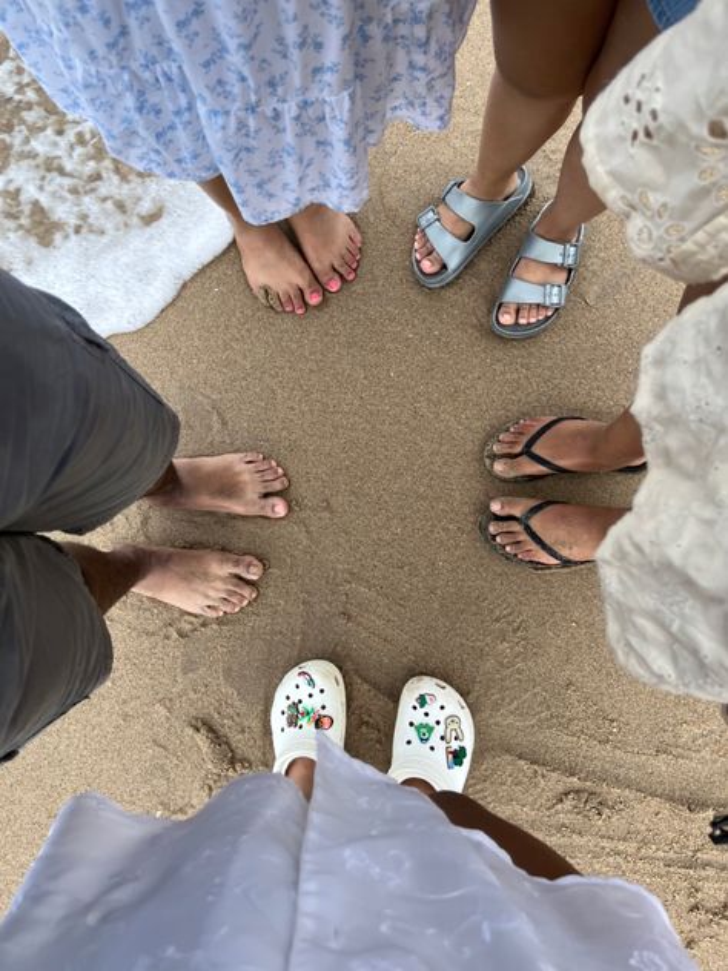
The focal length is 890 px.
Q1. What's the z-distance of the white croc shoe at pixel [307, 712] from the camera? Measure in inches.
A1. The depth is 50.2in.

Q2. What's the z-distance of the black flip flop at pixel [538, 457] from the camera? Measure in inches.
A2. The depth is 50.8in.

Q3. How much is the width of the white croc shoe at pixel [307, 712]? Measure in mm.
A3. Around 111mm across.

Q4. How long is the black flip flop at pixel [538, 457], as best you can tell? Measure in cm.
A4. 24.3cm end to end.

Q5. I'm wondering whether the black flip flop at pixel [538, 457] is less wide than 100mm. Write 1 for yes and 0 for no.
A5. 1

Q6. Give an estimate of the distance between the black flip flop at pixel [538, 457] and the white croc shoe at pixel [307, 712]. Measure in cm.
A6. Estimated: 49.4cm.

